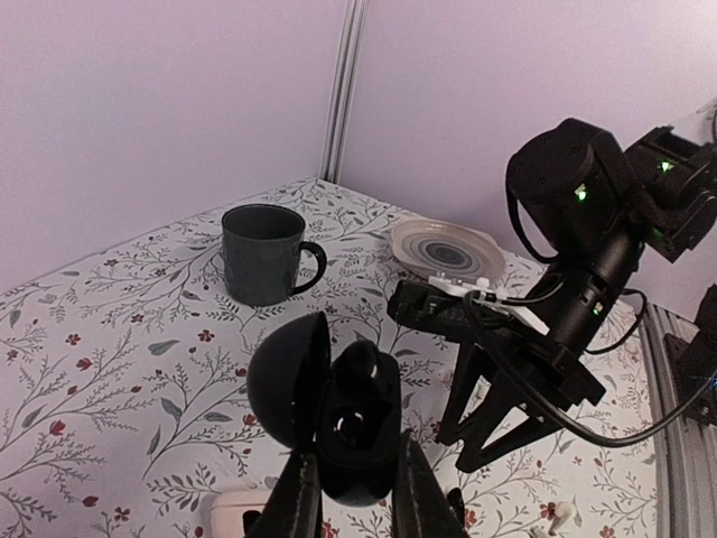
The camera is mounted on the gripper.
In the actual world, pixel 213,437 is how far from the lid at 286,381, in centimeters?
23.2 cm
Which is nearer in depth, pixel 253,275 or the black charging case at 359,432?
the black charging case at 359,432
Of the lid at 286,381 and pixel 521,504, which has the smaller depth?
the lid at 286,381
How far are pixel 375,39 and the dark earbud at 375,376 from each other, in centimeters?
76.6 cm
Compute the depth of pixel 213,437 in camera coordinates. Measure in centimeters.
26.1 cm
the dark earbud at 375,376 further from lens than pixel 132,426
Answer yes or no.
no
